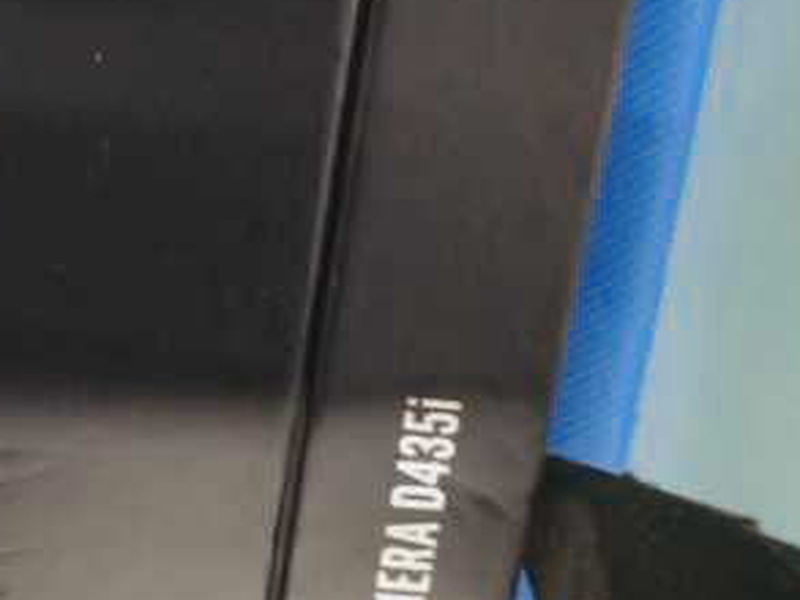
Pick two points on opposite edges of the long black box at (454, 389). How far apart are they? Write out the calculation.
Physical size ≈ 2.0 cm
Edge pixels: (317, 366), (546, 406)
Size in pixels = √((546 − 317)² + (406 − 366)²) = 232 px
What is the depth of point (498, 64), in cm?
14.0
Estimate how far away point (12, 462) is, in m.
0.152
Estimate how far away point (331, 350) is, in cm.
14.8
